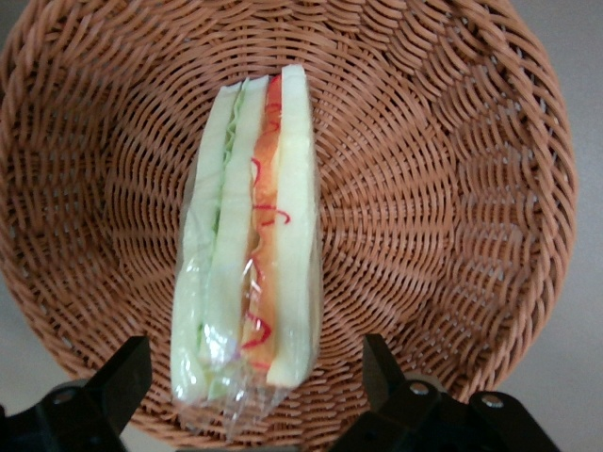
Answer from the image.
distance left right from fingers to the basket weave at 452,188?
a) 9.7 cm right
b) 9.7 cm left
a
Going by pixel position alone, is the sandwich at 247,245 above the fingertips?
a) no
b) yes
b
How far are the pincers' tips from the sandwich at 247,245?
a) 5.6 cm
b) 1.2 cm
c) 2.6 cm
a
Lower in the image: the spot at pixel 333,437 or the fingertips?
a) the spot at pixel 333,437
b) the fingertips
a
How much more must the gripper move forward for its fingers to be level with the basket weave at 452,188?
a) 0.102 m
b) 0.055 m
b
